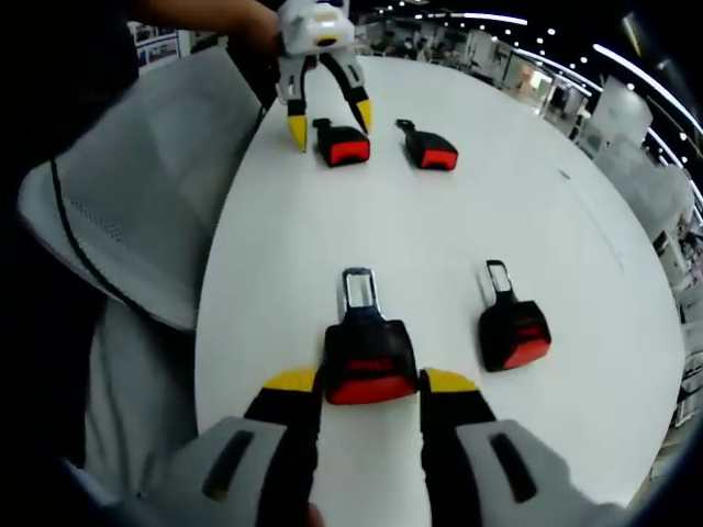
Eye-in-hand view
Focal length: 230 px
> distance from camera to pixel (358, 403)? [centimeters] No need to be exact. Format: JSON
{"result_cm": 11}
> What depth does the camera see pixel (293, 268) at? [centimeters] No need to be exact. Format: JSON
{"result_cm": 17}
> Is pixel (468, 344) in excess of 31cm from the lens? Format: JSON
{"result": false}
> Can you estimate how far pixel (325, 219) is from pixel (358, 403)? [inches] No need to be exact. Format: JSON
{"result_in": 6}
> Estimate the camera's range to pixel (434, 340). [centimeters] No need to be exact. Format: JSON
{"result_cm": 15}
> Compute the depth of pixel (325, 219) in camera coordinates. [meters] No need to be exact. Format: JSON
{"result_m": 0.20}
